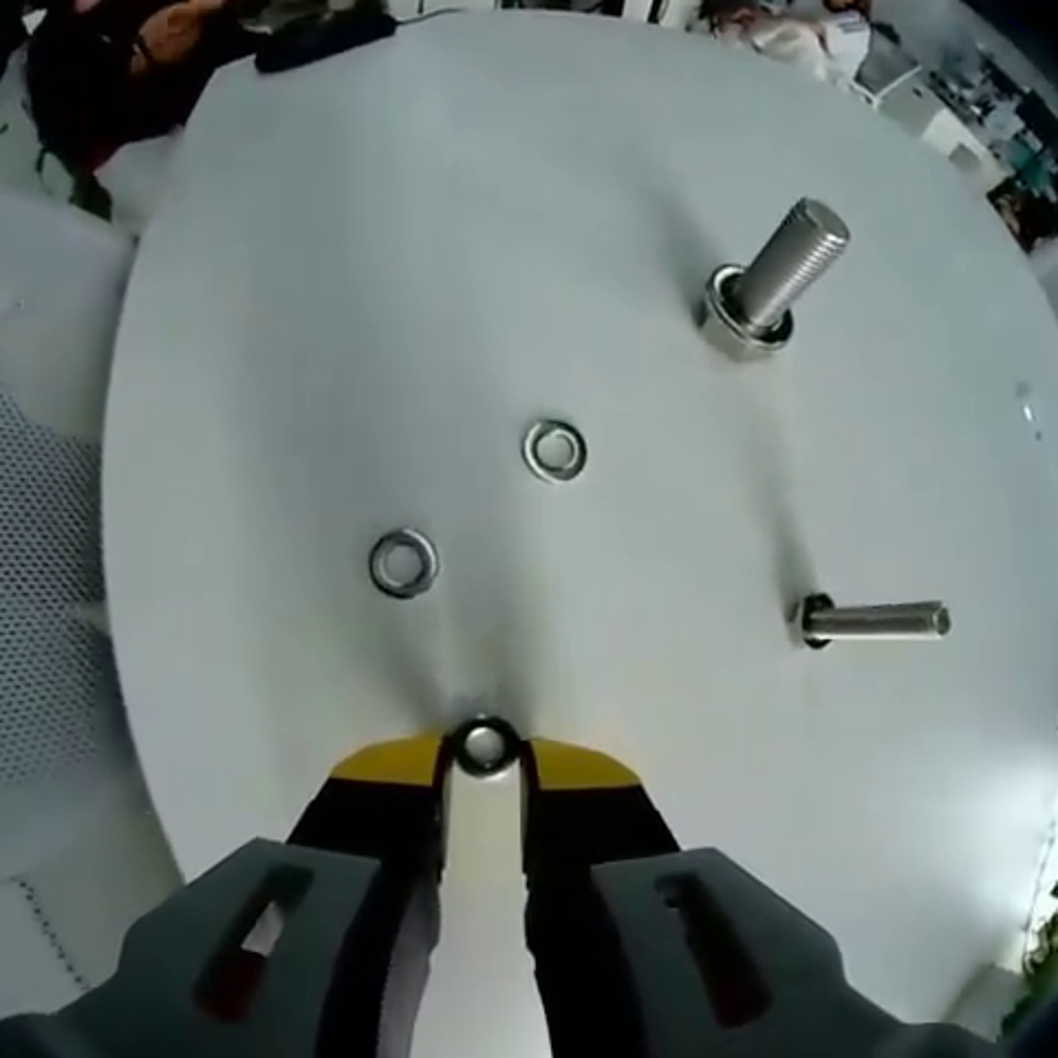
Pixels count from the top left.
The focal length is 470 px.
A grasp on the small washer at column 554, row 446 requires a jaw opening of about 19 millimeters.
The small washer at column 554, row 446 lies at roughly 131 millimeters from the camera.
